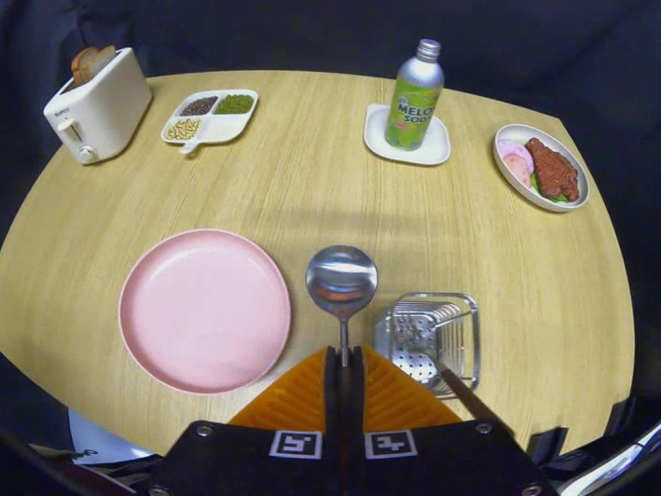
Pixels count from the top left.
How far into the scene is the point at (494, 262), counting from the camera? Answer: 13.4 inches
How far into the scene is the point at (159, 328), counting from the camera? Answer: 11.4 inches
How far into the scene is the point at (173, 91), counting from the camera? Answer: 19.9 inches
How far into the scene is the point at (376, 158), counting from the camera? Answer: 16.4 inches
How far into the scene is the point at (120, 254), counting from the camera? Answer: 13.2 inches
How far into the scene is the point at (122, 76), counting from the camera? Answer: 13.7 inches
What's the depth of the point at (279, 99) in this frame? Answer: 19.0 inches
Measure the straight-line distance from the point at (173, 91) to the point at (122, 76). Answer: 6.6 inches
